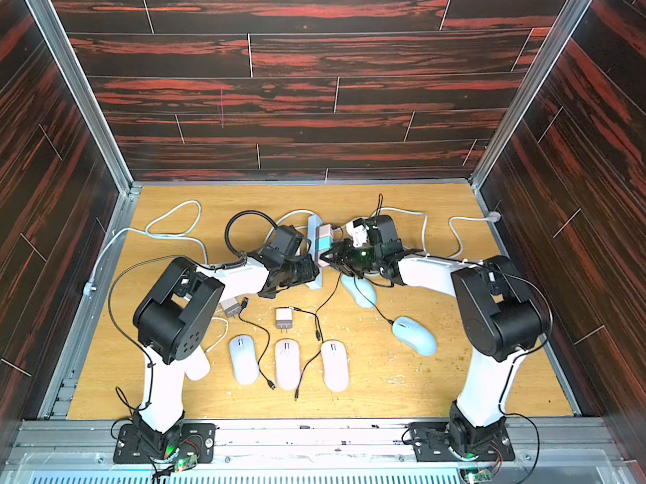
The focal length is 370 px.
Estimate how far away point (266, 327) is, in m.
0.910
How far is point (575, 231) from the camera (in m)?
0.833
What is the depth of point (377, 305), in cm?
93.5
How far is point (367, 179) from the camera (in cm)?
123.1
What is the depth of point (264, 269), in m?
0.704
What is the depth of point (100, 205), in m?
1.134
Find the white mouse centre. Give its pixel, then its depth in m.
(243, 348), 0.849 m
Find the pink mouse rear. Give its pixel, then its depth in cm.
(335, 366), 83.6 cm
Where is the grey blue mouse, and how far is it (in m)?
(409, 332), 0.886 m
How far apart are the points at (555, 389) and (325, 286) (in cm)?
56.3
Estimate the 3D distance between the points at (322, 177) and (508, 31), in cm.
62.8
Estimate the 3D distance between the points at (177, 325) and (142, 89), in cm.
71.8
